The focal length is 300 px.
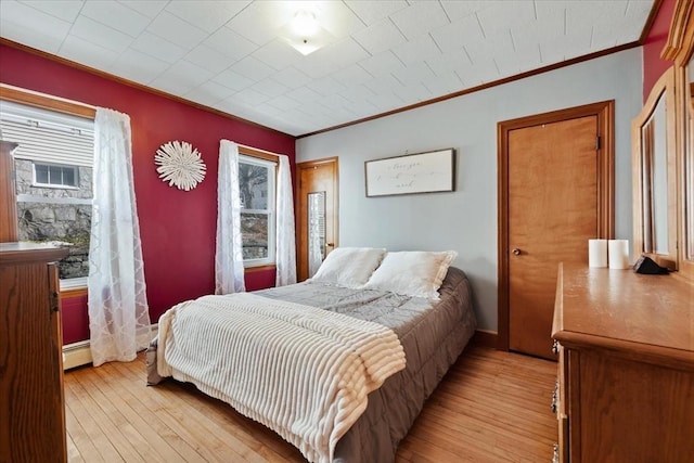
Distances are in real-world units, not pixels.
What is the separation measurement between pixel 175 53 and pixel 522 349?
3672 millimetres

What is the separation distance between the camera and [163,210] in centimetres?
293

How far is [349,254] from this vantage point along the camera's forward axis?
10.5 ft

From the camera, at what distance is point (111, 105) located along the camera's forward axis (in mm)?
2592

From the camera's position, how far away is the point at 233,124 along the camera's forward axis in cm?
353

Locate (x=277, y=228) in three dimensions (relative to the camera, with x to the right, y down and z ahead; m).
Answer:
(-0.92, -0.04, 3.96)

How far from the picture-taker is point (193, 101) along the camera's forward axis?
3.08 m

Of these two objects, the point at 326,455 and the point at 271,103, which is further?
the point at 271,103

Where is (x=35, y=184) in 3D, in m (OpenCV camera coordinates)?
(-2.40, -0.36, 2.33)

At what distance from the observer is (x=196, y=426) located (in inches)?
67.3

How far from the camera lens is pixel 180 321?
2020mm

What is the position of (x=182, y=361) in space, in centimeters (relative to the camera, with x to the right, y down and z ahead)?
(-106, 84, 195)

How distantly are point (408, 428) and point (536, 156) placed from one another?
7.63 feet

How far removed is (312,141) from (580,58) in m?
2.90

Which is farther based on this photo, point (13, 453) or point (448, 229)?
point (448, 229)

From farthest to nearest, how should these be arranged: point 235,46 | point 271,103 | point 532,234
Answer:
point 271,103, point 532,234, point 235,46

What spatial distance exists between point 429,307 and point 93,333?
2650mm

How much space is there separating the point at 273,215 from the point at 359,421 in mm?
3106

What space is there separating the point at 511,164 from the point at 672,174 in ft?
4.71

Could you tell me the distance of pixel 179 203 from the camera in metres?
3.04

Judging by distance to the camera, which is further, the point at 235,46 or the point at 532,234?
the point at 532,234

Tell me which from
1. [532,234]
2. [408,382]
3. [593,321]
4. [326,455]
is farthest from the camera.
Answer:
[532,234]

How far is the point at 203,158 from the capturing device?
127 inches
